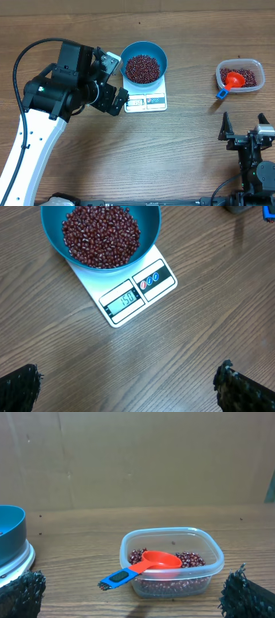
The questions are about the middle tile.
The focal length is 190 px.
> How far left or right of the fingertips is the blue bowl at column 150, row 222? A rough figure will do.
3 cm to the right
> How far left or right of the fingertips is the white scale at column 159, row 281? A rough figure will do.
5 cm to the right
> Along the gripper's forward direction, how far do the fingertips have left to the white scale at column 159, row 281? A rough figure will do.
26 cm
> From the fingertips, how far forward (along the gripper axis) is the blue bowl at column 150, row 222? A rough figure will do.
26 cm
